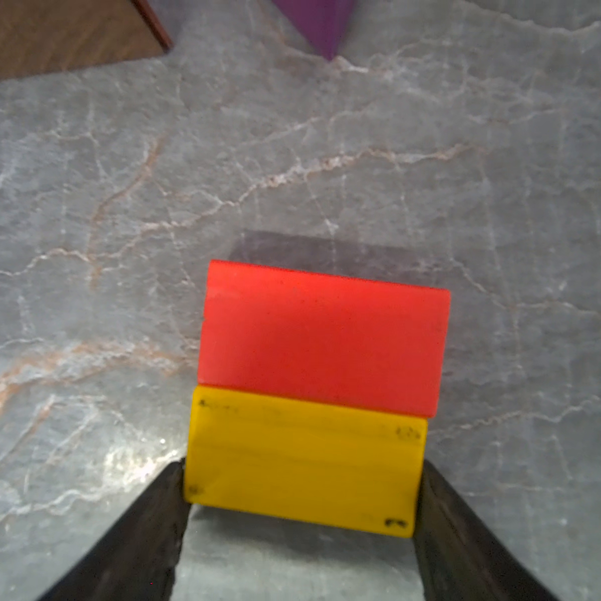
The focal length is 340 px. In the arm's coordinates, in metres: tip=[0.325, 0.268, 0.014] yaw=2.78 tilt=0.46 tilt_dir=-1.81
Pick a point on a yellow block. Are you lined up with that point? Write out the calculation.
Yellow block: at (304, 458)
Going straight down, the gripper lands at: (294, 487)
Gap right in the image ≈ 0.003 m
Gap up in the image ≈ 0.014 m
Image right, in the arm's axes = (cos(yaw), sin(yaw)) = (cos(2.78), sin(2.78)) = (-0.935, 0.354)
Image up, in the arm's axes = (-sin(yaw), cos(yaw)) = (-0.354, -0.935)
Move = gap right * image right + gap up * image up = 0.003 * (-0.935, 0.354) + 0.014 * (-0.354, -0.935) = (-0.008, -0.012) m
Goal = tip + move = (0.325, 0.268) + (-0.008, -0.012) = (0.317, 0.256) m
Length of the move = sqrt((-0.008)^2 + (-0.012)^2) = 0.014 m
Lined up (within 0.02 m)? 0.014 < 0.02, so yes
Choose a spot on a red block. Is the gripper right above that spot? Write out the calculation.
Red block: at (325, 337)
Going straight down, the gripper lands at: (294, 487)
Gap right in the image ≈ 0.008 m
Gap up in the image ≈ 0.041 m
Image right, in the arm's axes = (cos(yaw), sin(yaw)) = (cos(2.78), sin(2.78)) = (-0.935, 0.354)
Image up, in the arm's axes = (-sin(yaw), cos(yaw)) = (-0.354, -0.935)
Move = gap right * image right + gap up * image up = 0.008 * (-0.935, 0.354) + 0.041 * (-0.354, -0.935) = (-0.022, -0.036) m
Goal = tip + move = (0.325, 0.268) + (-0.022, -0.036) = (0.303, 0.232) m
Length of the move = sqrt((-0.022)^2 + (-0.036)^2) = 0.042 m
Lined up (within 0.02 m)? 0.042 >= 0.02, so no
